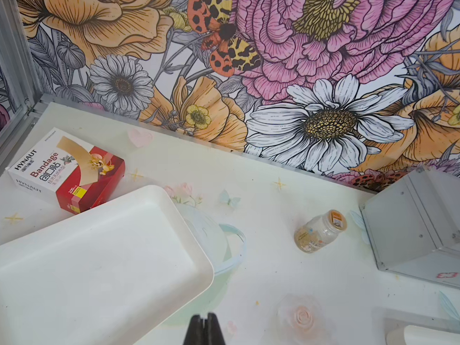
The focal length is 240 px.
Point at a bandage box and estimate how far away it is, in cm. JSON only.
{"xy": [68, 172], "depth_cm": 37.4}
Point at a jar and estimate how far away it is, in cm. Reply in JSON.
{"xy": [320, 231], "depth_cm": 43.7}
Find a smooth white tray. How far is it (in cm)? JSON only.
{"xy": [416, 344], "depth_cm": 44.7}
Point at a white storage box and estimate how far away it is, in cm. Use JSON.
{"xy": [451, 233], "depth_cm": 40.6}
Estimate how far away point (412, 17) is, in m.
0.363
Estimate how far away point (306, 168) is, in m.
0.640
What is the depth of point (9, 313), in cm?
29.9
